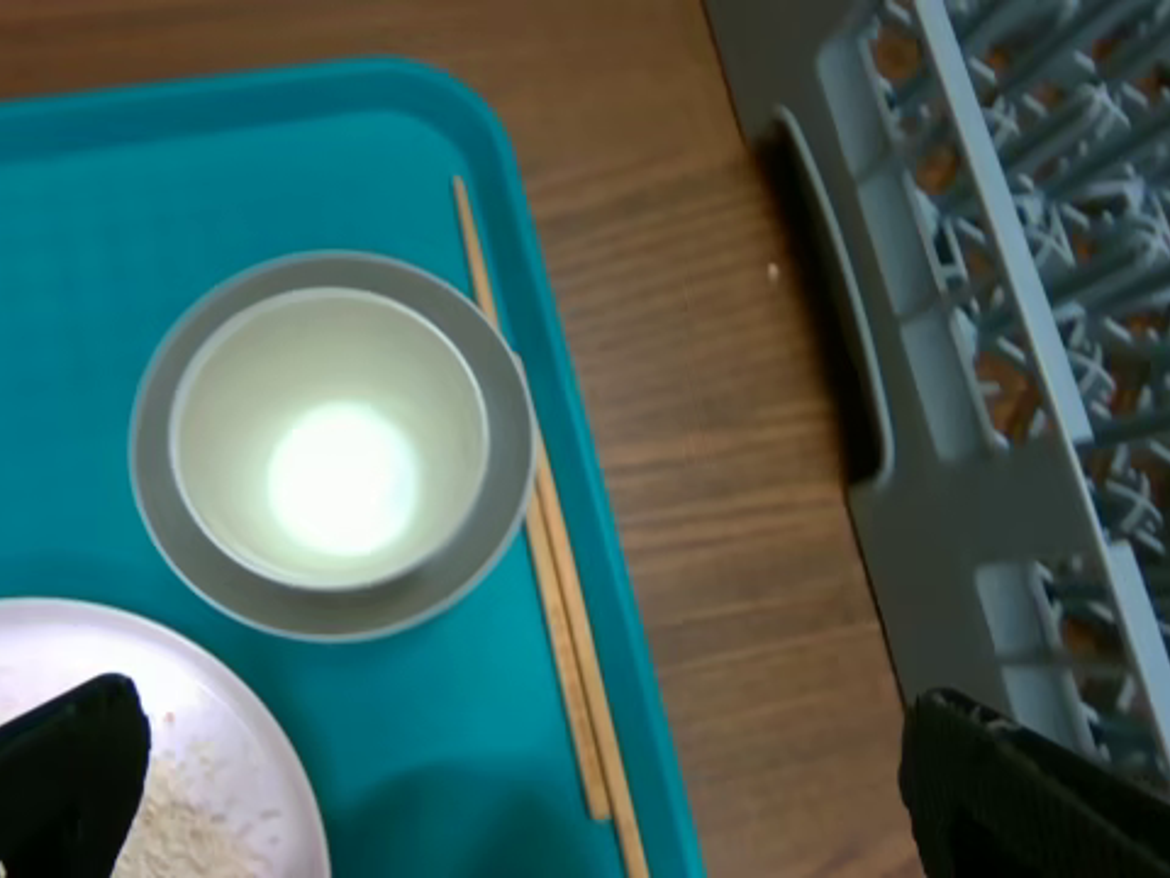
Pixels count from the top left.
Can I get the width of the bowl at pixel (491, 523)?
Around 11.8 centimetres across.
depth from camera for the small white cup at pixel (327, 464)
It's roughly 27.5 centimetres from the lens.
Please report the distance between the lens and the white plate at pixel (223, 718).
About 25.4 centimetres.
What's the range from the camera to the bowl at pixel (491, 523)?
Somewhere near 24.0 centimetres.
